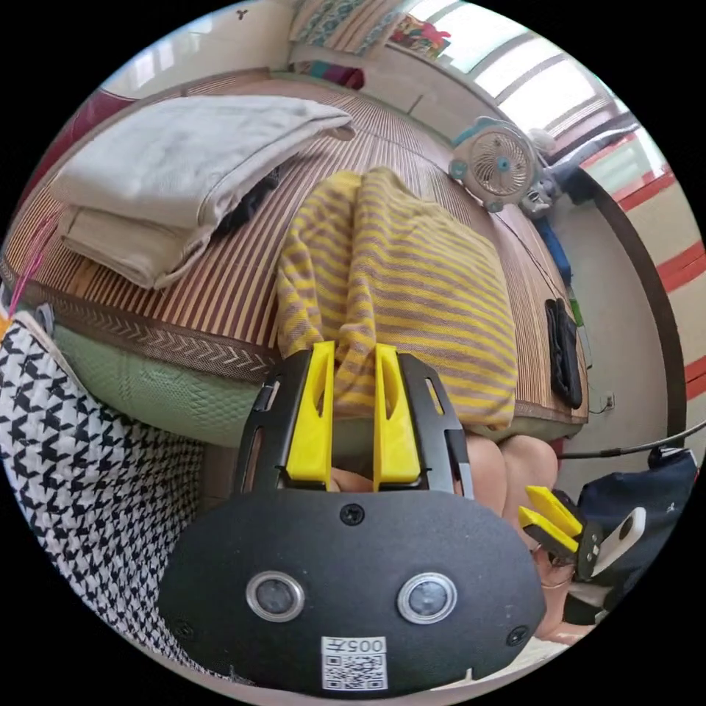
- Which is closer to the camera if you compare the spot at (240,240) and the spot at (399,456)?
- The spot at (399,456)
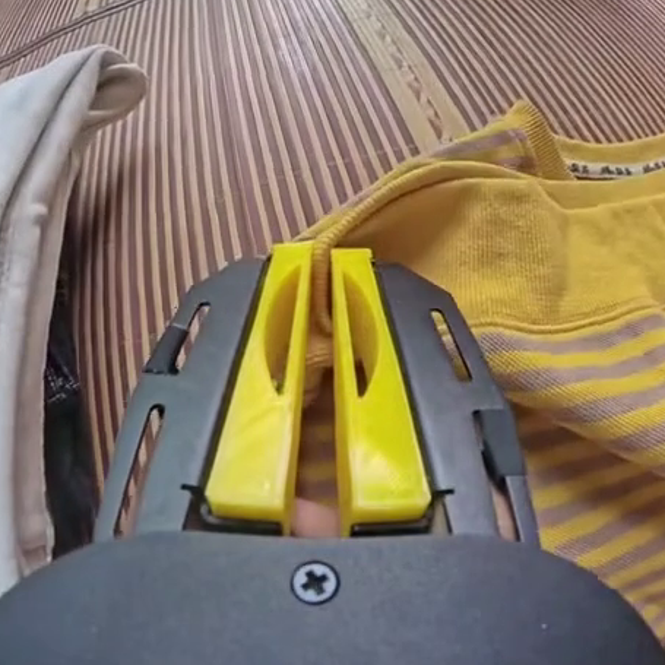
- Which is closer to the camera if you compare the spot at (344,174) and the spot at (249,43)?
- The spot at (344,174)
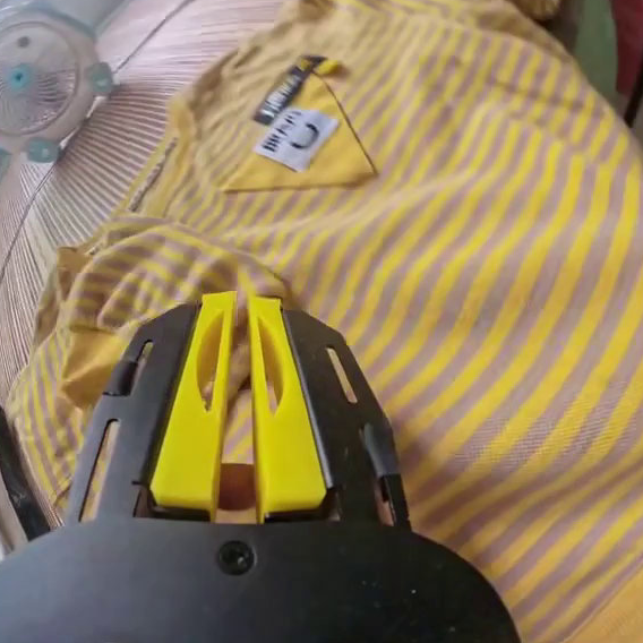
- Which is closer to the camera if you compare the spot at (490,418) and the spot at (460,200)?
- The spot at (490,418)
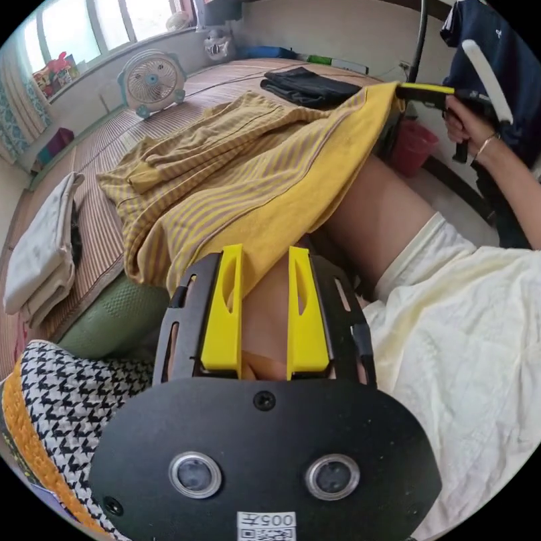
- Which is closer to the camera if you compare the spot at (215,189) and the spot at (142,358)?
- The spot at (215,189)
